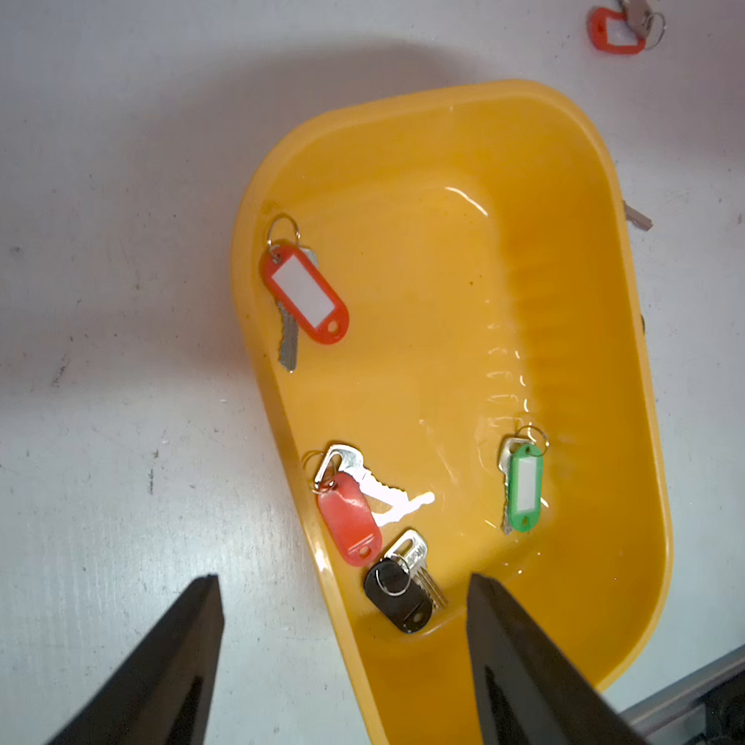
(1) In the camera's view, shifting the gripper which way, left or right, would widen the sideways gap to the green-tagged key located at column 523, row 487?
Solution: Left
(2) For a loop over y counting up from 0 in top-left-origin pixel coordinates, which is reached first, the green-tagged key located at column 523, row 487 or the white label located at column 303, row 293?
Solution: The white label
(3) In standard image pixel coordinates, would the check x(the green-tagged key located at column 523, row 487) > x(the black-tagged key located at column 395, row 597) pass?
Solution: Yes
